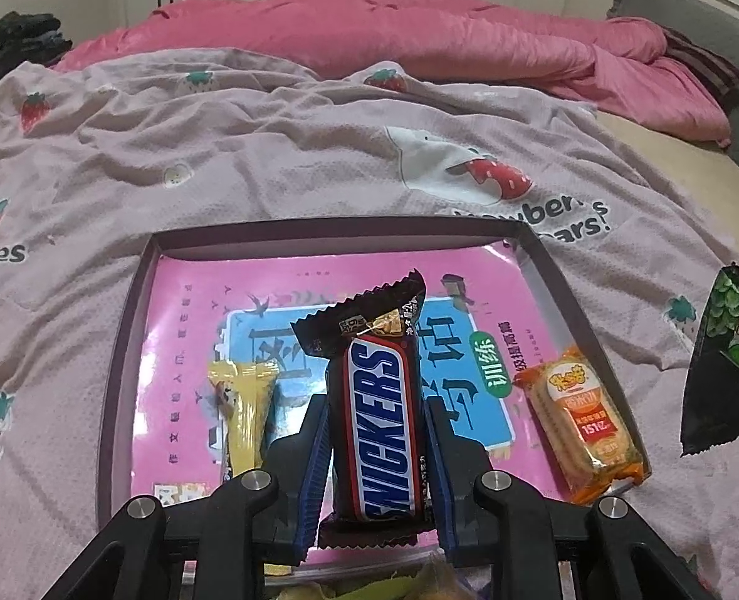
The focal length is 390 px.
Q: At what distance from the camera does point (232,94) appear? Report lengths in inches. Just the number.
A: 16.5
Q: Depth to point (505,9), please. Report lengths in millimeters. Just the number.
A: 1046
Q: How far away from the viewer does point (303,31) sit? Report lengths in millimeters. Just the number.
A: 517
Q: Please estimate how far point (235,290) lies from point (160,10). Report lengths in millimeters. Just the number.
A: 1350
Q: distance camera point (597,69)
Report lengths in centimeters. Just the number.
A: 70.6
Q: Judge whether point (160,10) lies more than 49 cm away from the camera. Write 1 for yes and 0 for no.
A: 1
